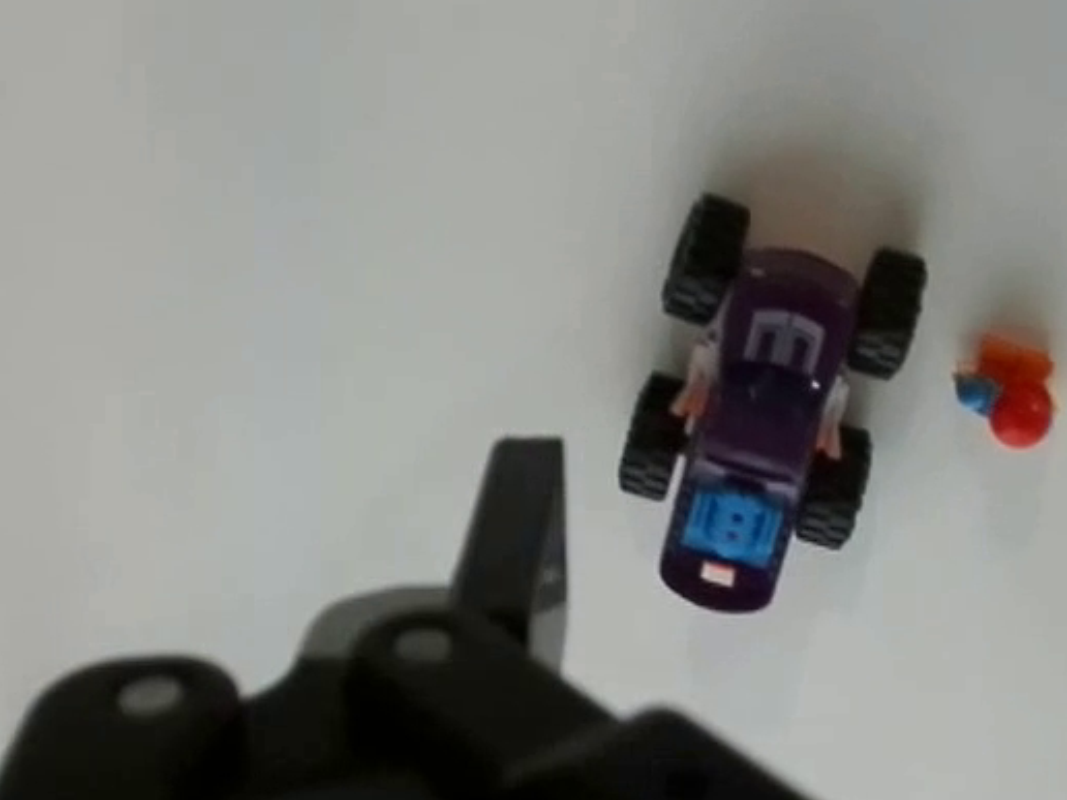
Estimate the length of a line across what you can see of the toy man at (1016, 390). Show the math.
Physical size ≈ 2.4 cm
Opposite edges: (971, 355), (1054, 420)
Size in the image = √((1054 − 971)² + (420 − 355)²) = 105 px
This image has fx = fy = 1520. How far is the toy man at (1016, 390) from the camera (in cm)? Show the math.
Depth = focal length × physical size ÷ size in the image = 1520 × 2.4 ÷ 105 = 34.7 cm
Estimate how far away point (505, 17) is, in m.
0.335
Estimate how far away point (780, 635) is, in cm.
36.8
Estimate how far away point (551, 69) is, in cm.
33.8
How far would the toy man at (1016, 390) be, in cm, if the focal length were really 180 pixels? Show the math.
Depth = focal length × physical size ÷ size in the image = 180 × 2.4 ÷ 105 = 4.1 cm
